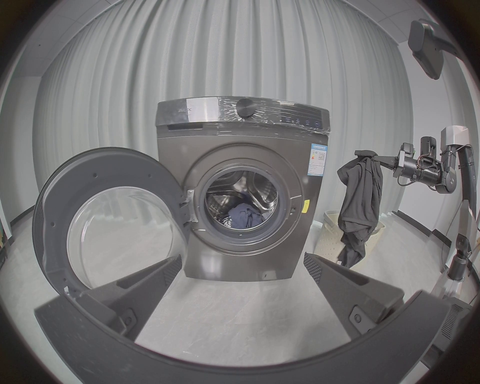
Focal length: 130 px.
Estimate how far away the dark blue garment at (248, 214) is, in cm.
67.2
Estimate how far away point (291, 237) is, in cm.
51.4
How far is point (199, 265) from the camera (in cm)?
56.8
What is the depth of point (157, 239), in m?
0.324
